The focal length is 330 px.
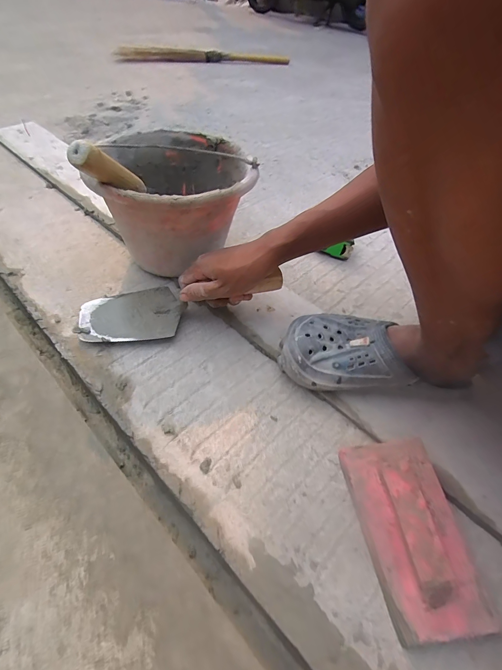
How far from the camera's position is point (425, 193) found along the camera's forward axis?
0.188m

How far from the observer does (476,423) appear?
0.427 metres

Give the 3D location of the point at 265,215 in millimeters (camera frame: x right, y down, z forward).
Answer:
(29, -258, 680)

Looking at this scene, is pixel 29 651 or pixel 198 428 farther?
pixel 198 428

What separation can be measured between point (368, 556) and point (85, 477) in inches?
10.99

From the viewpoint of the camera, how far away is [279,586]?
31.5 cm

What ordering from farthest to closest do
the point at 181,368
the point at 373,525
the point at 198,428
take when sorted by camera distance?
the point at 181,368 → the point at 198,428 → the point at 373,525

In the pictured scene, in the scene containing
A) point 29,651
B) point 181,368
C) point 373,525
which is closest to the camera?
point 29,651

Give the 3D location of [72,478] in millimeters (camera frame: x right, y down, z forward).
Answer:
(-176, 138, 330)

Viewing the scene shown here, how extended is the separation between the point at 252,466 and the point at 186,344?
17.8 cm

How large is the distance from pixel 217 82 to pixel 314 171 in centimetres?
81.8

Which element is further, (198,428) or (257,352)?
(257,352)

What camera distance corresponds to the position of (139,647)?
0.884 ft

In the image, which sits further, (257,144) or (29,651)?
(257,144)

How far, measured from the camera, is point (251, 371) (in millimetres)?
445

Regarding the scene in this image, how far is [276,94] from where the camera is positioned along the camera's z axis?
4.017 feet

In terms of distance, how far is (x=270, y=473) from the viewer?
1.217ft

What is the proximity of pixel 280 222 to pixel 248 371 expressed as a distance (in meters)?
0.373

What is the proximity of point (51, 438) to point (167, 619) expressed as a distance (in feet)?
0.644

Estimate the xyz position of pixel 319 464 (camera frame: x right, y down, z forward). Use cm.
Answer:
(7.4, 13.8, 38.4)

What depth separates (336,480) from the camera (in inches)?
14.78

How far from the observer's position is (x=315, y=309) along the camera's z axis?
52.5 cm

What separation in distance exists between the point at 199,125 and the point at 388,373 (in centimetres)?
94.6
